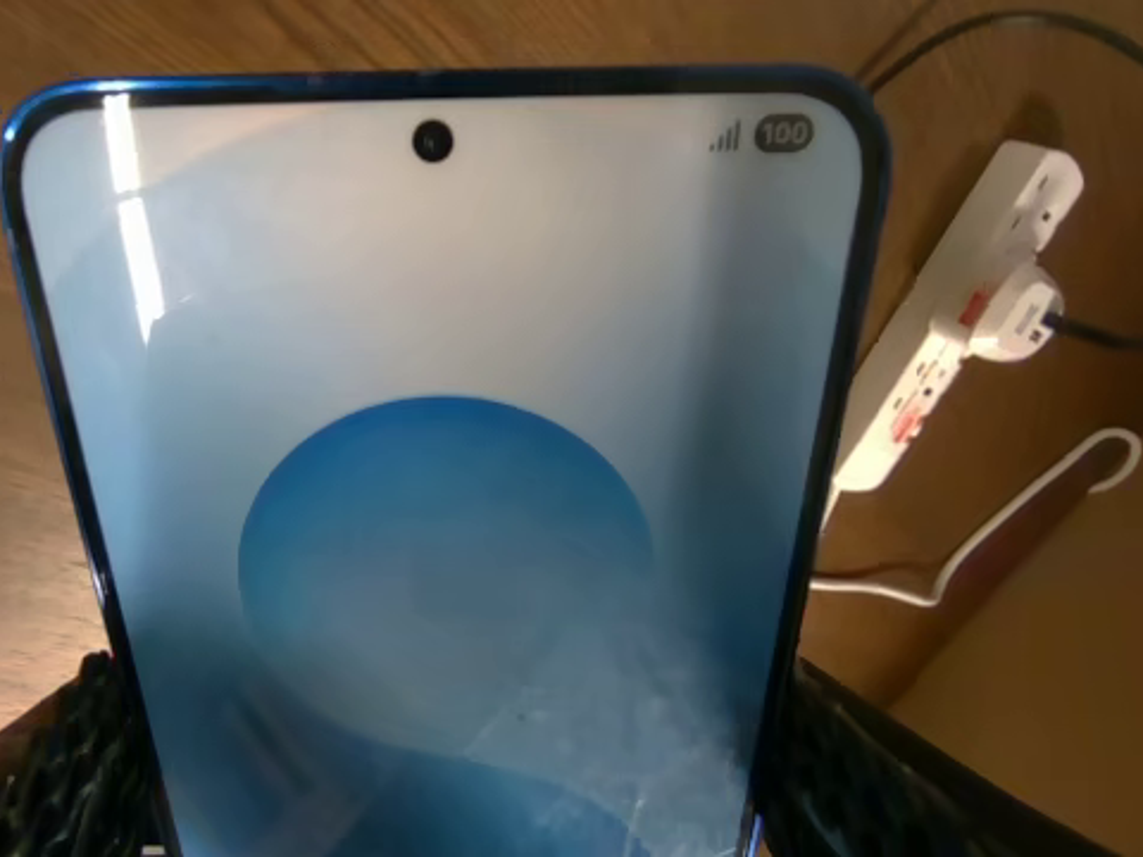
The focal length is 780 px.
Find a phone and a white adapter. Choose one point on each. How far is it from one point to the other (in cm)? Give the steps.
Phone: at (446, 308), depth ≈ 6.9 cm
White adapter: at (979, 301), depth ≈ 39.0 cm
Gap in the image plane ≈ 27.1 cm
Depth gap = 39.0 − 6.9 = 32.1 cm
Straight-line distance = √(gap in the image plane² + depth gap²) = √(27.1² + 32.1²) = 42.0 cm
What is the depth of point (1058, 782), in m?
0.674
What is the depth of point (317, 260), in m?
0.068
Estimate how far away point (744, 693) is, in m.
0.084
